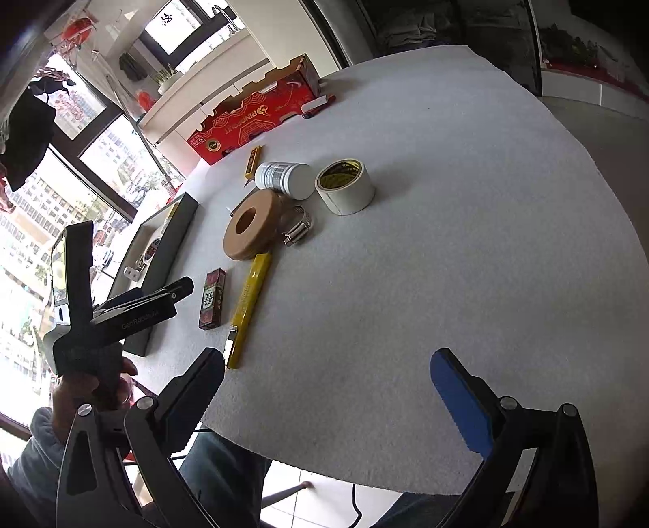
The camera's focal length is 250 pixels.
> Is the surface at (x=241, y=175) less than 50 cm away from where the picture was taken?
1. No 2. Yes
2
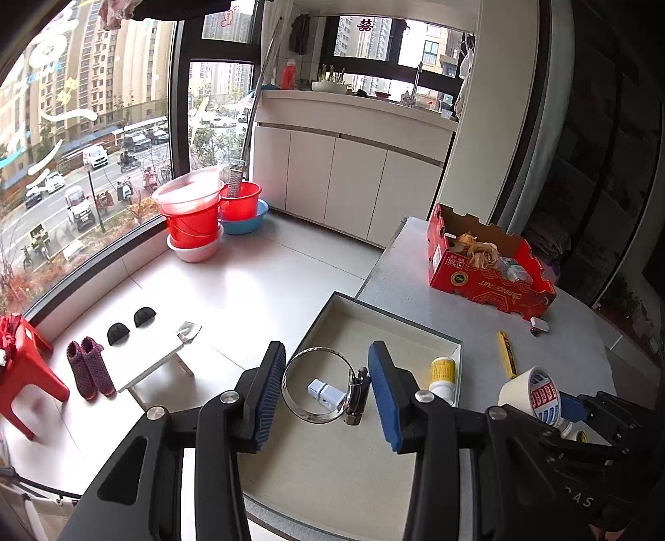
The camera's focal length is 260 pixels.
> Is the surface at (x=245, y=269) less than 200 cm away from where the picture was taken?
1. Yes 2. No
1
